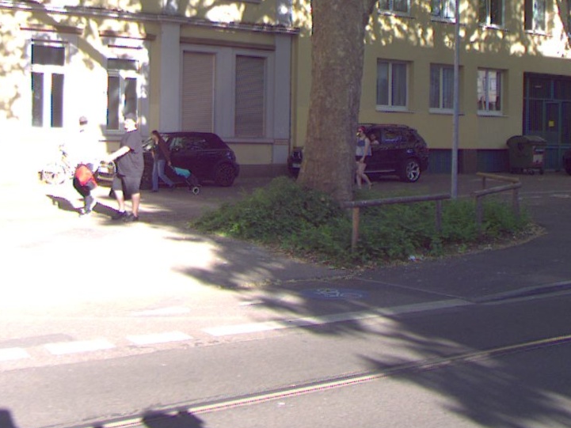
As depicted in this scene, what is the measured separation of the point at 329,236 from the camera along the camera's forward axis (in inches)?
414

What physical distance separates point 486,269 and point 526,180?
15.6 meters

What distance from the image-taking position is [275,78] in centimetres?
2508

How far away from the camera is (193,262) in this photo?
9385 millimetres

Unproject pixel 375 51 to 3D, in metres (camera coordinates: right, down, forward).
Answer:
(3.17, -5.58, 27.91)

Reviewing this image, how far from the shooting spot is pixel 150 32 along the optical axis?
73.6 feet

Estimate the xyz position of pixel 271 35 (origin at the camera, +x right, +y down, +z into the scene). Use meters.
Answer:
(-0.47, -5.53, 24.90)

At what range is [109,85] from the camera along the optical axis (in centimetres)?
2437

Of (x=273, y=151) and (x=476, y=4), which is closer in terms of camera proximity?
(x=273, y=151)

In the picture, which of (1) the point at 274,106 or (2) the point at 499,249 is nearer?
(2) the point at 499,249

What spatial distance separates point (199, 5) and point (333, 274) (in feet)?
52.3

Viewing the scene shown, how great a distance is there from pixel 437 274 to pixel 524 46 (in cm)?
2552

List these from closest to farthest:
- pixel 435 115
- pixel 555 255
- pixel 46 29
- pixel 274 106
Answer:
pixel 555 255, pixel 46 29, pixel 274 106, pixel 435 115

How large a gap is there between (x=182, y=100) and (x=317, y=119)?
37.3 ft

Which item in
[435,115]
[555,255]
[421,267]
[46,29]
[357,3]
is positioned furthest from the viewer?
[435,115]

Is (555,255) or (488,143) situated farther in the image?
(488,143)

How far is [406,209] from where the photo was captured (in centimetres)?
1369

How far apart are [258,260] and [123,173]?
14.8 feet

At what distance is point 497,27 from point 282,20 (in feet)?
35.2

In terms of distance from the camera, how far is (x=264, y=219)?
1195 centimetres

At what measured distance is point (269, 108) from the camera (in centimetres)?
2517

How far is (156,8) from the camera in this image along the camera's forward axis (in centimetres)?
2207

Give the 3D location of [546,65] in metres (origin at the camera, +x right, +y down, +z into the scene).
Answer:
(10.74, -5.99, 33.24)
